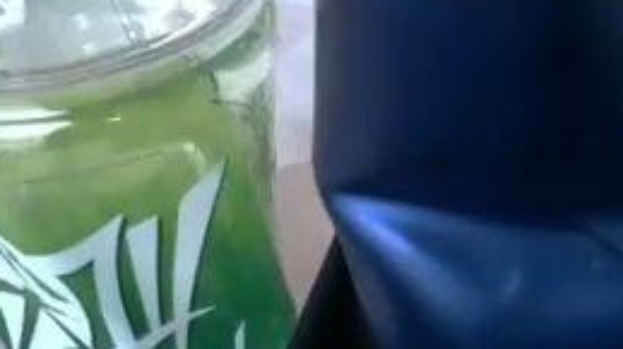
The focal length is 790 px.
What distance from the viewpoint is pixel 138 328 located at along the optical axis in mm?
139

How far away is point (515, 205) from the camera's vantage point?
53 millimetres

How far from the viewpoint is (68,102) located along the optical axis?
10.9 cm

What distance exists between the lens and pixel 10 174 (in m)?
0.115

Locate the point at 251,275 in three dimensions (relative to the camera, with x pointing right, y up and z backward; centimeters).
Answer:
(-1.1, -1.9, -15.0)

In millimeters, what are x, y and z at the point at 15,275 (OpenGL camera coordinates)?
(-44, -15, -129)

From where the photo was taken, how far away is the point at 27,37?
0.341 ft

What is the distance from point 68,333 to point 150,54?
0.172 ft

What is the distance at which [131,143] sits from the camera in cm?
11.7

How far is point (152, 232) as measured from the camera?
128 mm

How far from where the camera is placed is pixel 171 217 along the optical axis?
129 millimetres

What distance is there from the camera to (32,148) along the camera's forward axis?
0.112m

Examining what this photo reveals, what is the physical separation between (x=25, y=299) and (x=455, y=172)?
97mm

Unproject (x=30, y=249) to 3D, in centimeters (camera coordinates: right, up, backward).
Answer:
(-4.0, -1.1, -12.4)
